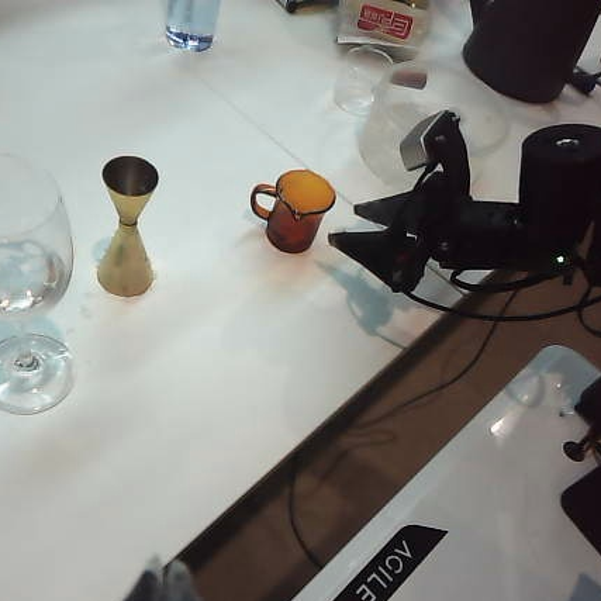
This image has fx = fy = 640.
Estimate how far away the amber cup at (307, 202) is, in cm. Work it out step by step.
Actual size ~ 7.2 cm
Edge pixels: (266, 226), (331, 189)
Apparent size = sqrt((331 - 266)**2 + (226 - 189)**2) = 75 px
Distance from the camera = focal length * actual size / apparent size = 640 * 7.2 / 75 = 61.4 cm
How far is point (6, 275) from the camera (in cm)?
37.1
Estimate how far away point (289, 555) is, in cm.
134.0
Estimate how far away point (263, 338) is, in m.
0.586
